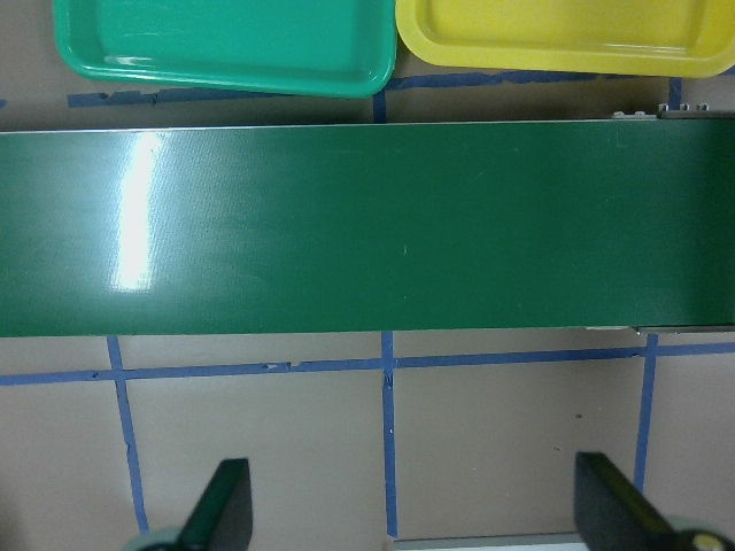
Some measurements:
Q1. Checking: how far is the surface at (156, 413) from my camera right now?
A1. 19.7 inches

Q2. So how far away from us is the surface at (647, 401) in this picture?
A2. 19.6 inches

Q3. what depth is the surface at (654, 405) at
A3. 19.6 inches

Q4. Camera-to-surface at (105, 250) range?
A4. 15.3 inches

